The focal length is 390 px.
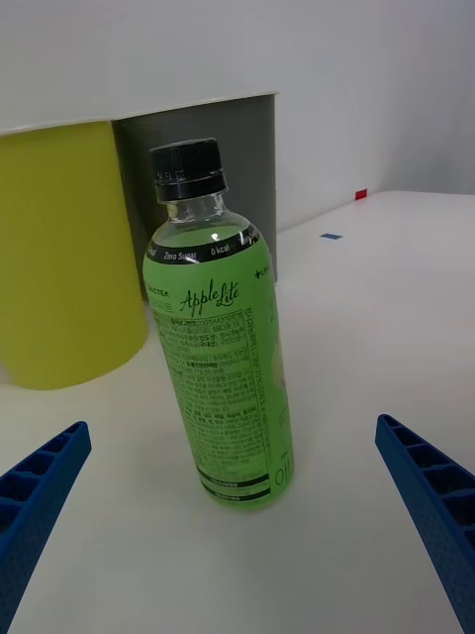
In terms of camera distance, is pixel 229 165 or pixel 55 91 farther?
pixel 55 91

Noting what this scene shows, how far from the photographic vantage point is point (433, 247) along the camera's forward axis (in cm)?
55.6

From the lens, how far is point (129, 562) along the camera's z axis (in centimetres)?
22.1

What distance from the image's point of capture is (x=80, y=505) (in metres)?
0.261

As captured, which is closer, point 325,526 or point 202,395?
point 202,395

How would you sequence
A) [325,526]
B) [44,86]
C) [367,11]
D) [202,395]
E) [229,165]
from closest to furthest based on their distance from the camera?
[202,395]
[325,526]
[229,165]
[44,86]
[367,11]

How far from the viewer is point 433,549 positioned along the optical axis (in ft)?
0.320

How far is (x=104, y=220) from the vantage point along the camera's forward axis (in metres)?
0.348

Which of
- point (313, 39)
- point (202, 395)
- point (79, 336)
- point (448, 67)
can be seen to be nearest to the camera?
point (202, 395)

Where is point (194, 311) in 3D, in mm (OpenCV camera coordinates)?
(-18, -3, 171)

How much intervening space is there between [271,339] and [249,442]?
59 mm

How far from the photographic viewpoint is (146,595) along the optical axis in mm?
204

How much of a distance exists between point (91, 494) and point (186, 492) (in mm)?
68

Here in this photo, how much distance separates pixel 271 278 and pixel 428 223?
57.2 cm

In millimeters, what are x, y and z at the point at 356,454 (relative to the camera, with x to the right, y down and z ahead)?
(82, 91, 262)

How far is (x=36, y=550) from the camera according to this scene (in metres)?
0.101

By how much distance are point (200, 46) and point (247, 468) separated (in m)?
0.573

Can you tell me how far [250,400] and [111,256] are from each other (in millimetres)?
233

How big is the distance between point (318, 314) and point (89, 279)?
0.794 ft

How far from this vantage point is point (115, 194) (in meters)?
0.362

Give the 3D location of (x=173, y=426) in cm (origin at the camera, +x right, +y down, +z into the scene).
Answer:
(-5.1, 8.7, 31.4)

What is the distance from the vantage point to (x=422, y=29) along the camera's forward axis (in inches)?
31.69
